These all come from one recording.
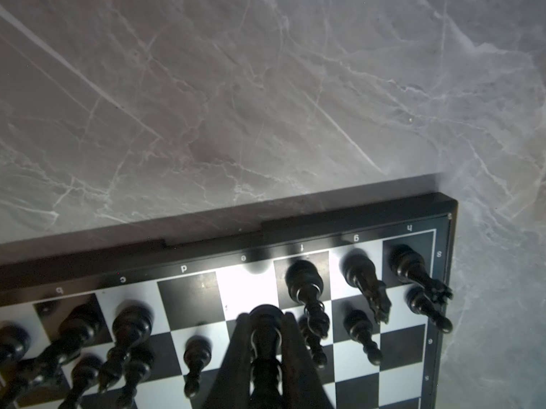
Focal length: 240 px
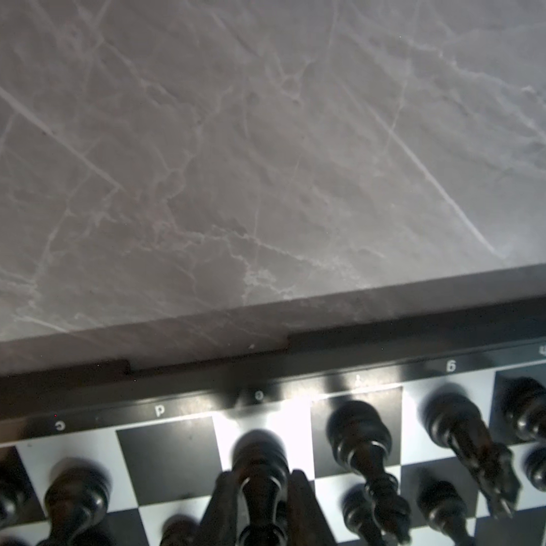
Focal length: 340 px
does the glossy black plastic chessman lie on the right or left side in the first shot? left
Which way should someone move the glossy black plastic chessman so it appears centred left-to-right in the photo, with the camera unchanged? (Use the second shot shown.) left
